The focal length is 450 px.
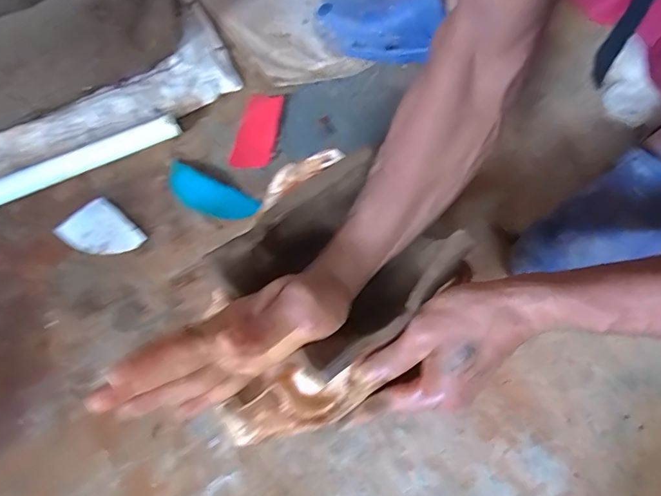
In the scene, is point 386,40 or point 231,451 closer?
point 231,451

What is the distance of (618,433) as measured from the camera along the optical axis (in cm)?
39.5

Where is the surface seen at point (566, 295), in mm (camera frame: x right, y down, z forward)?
(151, 31, 284)

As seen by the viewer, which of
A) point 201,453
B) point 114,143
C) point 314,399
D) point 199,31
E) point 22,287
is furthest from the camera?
point 199,31

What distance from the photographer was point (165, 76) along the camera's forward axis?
1.831 ft

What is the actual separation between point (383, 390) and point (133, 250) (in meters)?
0.294

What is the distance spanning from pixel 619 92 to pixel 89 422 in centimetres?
66.2

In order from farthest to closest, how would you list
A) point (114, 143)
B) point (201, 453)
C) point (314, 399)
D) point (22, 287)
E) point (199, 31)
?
1. point (199, 31)
2. point (114, 143)
3. point (22, 287)
4. point (201, 453)
5. point (314, 399)

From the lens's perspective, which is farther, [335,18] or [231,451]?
[335,18]

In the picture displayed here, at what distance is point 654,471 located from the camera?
0.383 meters

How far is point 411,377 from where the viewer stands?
1.058ft

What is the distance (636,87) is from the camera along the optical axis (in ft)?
1.701

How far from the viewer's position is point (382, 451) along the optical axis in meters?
0.386

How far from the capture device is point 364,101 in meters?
0.546

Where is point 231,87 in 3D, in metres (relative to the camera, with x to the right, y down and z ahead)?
(-0.122, -0.198, 0.552)

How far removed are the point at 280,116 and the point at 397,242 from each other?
0.254 metres

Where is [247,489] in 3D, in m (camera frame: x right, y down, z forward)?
(-0.070, 0.202, 0.373)

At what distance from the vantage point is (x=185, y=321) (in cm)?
43.2

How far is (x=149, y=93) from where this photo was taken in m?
0.545

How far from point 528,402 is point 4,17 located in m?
0.597

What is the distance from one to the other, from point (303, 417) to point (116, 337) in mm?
207

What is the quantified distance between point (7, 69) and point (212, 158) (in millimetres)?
217

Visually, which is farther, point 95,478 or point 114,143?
point 114,143
